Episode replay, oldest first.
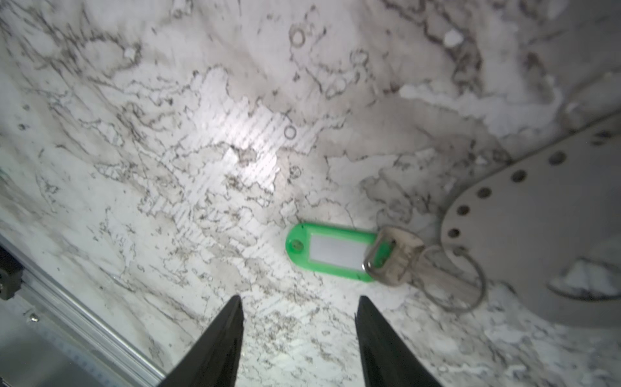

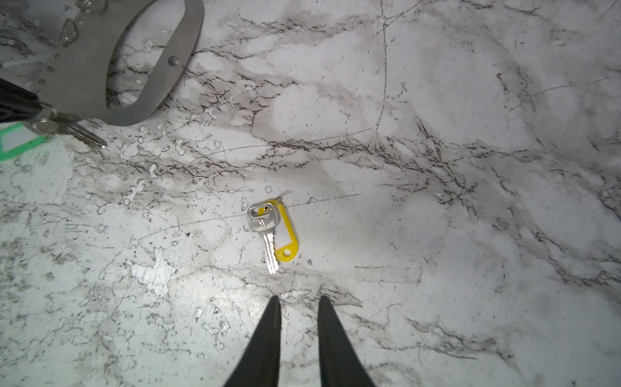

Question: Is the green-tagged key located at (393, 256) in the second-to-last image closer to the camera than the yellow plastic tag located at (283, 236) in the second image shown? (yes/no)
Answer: Yes.

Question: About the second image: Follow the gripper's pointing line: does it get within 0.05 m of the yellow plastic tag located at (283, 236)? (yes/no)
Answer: Yes.

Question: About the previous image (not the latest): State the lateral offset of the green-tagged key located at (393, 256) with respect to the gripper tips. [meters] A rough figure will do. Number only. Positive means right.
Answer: 0.04

